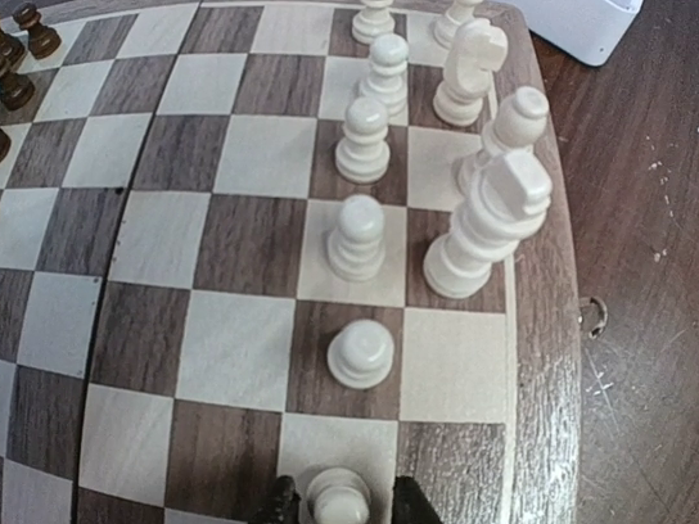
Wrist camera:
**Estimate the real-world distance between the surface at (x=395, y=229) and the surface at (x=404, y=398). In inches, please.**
approximately 1.9 in

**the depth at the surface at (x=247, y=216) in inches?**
approximately 4.9 in

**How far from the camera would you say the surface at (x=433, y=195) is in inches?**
approximately 5.1 in

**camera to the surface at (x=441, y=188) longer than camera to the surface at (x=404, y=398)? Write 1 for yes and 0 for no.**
1

